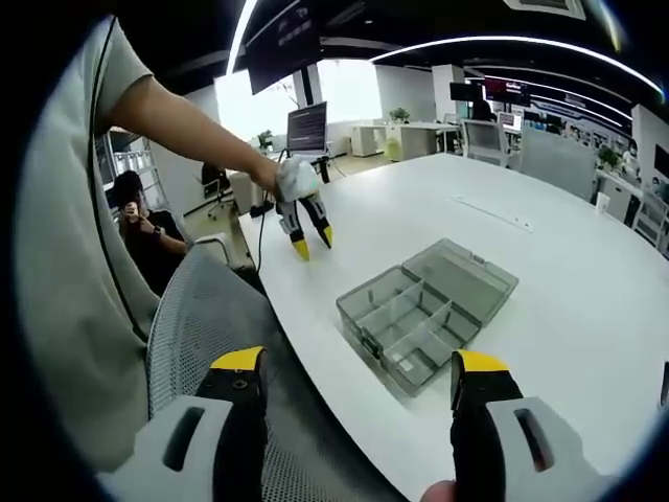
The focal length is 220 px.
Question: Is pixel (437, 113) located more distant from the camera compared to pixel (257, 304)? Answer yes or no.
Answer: yes

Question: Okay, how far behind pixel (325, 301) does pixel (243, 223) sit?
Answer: Roughly 33.4 cm farther from the camera.

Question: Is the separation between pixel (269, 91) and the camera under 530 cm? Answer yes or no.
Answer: yes

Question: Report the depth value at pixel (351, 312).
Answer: Looks like 31.4 cm.

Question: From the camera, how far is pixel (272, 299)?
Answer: About 37.8 cm from the camera.

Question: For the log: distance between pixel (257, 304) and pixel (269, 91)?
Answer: About 477.1 cm apart.

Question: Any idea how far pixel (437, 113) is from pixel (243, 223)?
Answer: Best guess: 638.1 cm.

